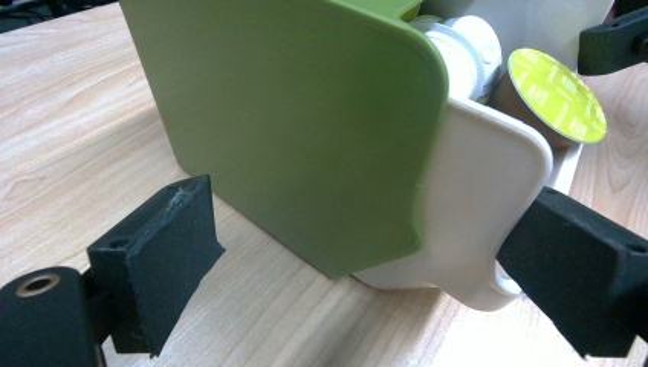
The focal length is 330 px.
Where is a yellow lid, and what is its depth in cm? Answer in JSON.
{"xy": [554, 92], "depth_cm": 14.5}
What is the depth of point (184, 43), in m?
0.122
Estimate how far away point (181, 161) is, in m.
0.195
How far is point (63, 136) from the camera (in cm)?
21.6
